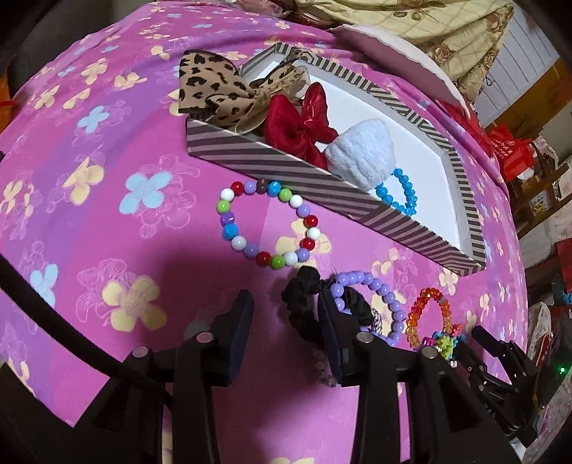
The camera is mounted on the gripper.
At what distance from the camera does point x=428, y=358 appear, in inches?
2.4 in
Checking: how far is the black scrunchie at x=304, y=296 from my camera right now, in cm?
11.5 cm
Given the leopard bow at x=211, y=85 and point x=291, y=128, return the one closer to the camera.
the leopard bow at x=211, y=85
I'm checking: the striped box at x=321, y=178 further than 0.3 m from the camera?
no
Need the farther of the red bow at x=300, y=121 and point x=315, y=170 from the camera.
the red bow at x=300, y=121
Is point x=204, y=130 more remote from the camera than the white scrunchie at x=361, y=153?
no
